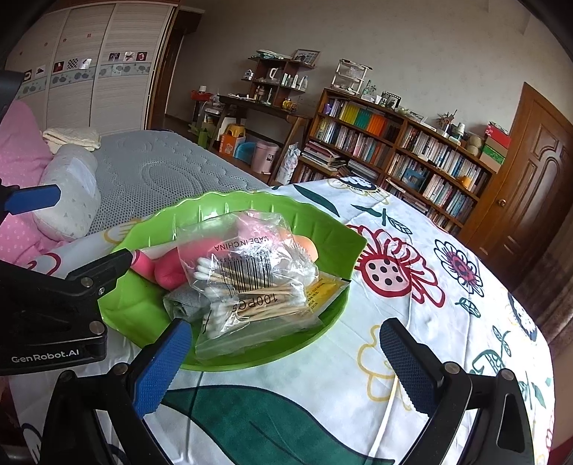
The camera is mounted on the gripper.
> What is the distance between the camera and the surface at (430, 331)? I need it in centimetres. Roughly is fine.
21
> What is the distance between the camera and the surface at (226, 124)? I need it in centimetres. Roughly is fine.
260
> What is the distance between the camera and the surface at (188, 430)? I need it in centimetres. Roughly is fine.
9
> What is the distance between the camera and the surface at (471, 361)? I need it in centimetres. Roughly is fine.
18
